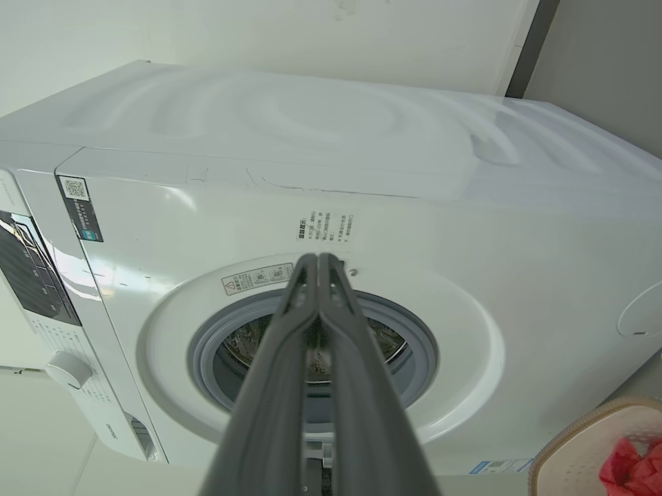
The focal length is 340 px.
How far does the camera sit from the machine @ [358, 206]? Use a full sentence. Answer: The camera sees the machine @ [358, 206] at a depth of 29.5 cm.
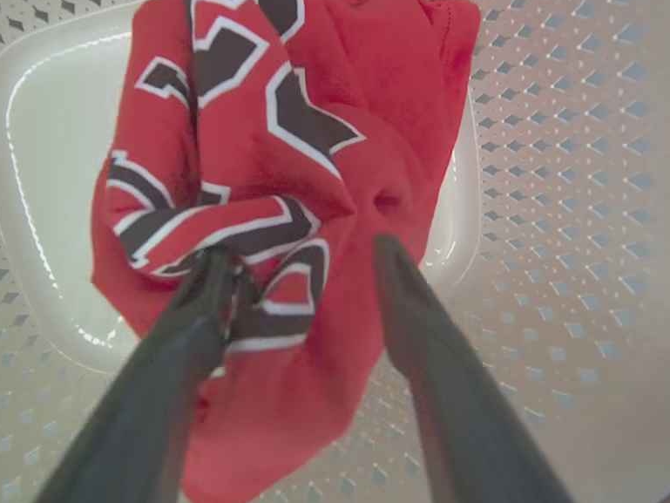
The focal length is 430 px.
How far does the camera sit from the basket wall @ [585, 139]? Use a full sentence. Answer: The camera sees the basket wall @ [585, 139] at a depth of 19.7 cm.
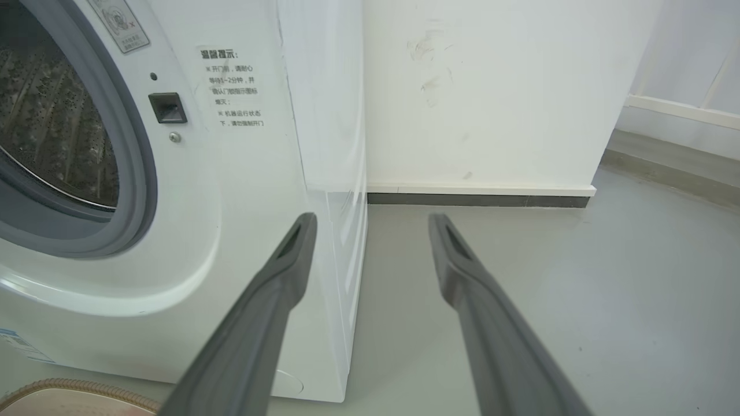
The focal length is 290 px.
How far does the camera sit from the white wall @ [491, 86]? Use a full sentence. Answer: The camera sees the white wall @ [491, 86] at a depth of 72.2 cm.
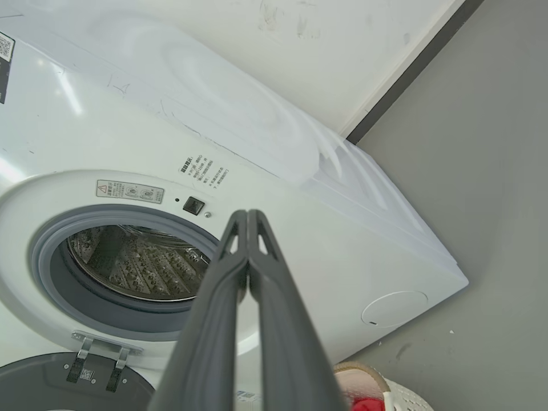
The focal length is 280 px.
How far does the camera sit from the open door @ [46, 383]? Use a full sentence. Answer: The camera sees the open door @ [46, 383] at a depth of 45.0 cm.
